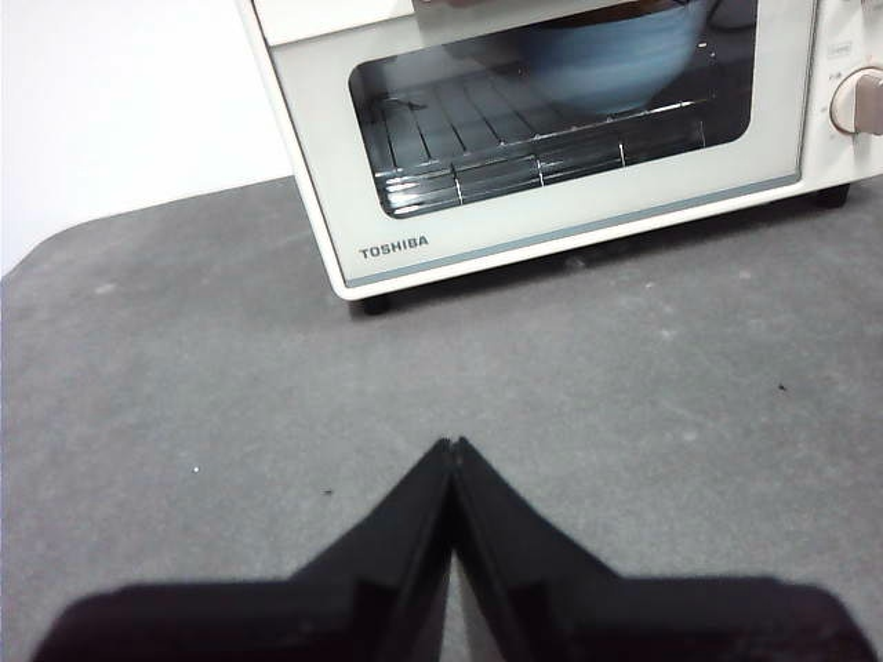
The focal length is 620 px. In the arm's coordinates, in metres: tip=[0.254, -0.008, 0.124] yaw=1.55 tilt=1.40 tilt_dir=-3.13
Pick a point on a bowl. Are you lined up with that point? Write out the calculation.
Bowl: pixel (606, 55)
Where the gripper would land if lowered straight down: below the image
Error right in the image ≈ 0.089 m
Error up in the image ≈ 0.266 m
Image right, in the arm's axes = (cos(yaw), sin(yaw)) = (cos(1.55), sin(1.55)) = (0.021, 1.000)
Image up, in the arm's axes = (-sin(yaw), cos(yaw)) = (-1.000, 0.021)
Move = error right · image right + error up · image up = 0.089 · (0.021, 1.000) + 0.266 · (-1.000, 0.021) = (-0.264, 0.095) m
Target = tip + move = (0.254, -0.008) + (-0.264, 0.095) = (-0.010, 0.087) m
Distance to move = √((-0.264)² + 0.095²) = 0.281 m
Lined up (within 0.02 m)? 0.281 ≥ 0.02, so no
